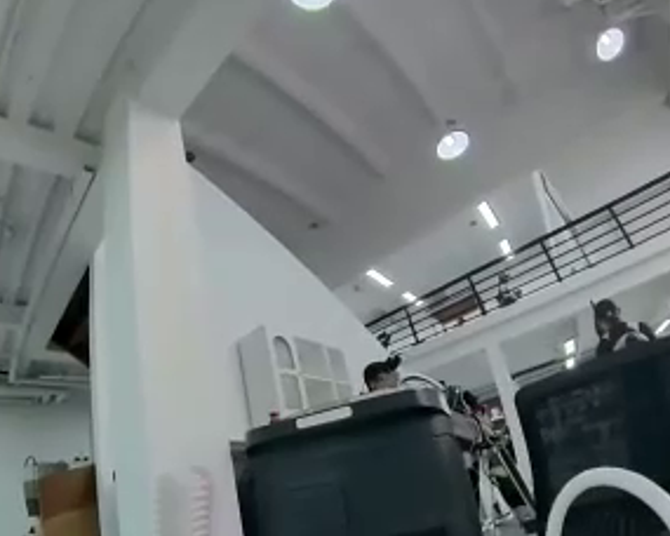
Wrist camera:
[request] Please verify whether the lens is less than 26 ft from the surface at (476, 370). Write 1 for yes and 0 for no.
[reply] 1
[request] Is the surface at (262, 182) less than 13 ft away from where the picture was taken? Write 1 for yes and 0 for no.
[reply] 0
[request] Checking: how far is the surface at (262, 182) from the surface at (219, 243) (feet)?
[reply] 11.6 ft
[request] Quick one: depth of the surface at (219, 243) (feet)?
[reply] 9.0 ft
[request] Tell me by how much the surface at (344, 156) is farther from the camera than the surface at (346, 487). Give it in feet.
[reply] 18.2 ft
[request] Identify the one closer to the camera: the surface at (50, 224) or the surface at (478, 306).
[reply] The surface at (50, 224)
